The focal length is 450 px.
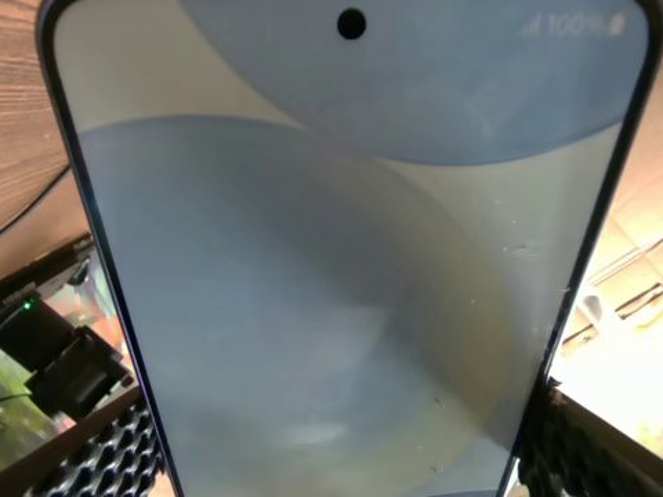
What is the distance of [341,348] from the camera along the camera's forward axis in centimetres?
7.8

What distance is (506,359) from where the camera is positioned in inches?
3.08

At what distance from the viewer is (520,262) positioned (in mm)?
70

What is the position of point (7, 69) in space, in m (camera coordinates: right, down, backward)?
(-0.173, -0.095, -0.234)

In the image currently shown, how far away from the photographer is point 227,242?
69 millimetres

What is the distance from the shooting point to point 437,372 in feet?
0.260

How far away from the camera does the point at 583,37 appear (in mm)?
55

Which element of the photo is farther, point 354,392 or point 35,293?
point 35,293

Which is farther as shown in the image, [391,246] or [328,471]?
[328,471]

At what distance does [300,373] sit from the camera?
0.080 metres

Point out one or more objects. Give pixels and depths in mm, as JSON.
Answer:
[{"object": "phone", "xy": [351, 249], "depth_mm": 70}]

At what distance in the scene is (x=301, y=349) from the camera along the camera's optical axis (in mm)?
78

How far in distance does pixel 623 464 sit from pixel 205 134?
0.075m

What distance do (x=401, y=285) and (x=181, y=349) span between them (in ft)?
0.129

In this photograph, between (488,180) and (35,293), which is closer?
(488,180)

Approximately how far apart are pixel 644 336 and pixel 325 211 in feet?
3.864

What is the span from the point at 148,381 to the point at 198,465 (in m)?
0.024

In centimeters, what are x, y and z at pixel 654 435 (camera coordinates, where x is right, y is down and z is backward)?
(78.9, 45.8, -109.9)
